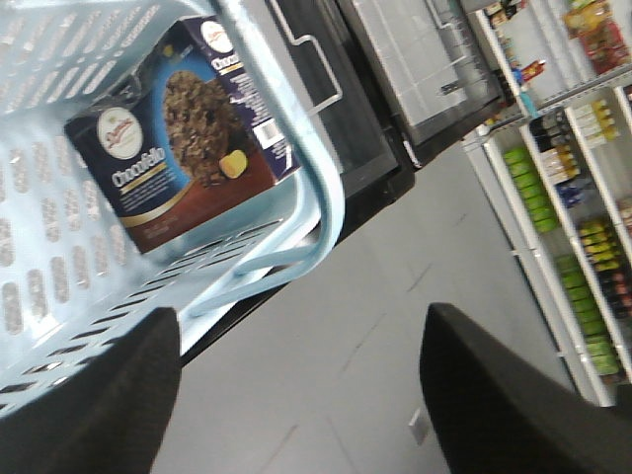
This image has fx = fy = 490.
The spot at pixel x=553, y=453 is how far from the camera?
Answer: 6.3cm
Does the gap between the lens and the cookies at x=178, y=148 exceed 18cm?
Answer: yes
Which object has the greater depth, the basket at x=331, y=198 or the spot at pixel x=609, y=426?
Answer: the basket at x=331, y=198
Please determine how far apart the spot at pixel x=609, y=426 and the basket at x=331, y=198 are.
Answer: 13.5cm
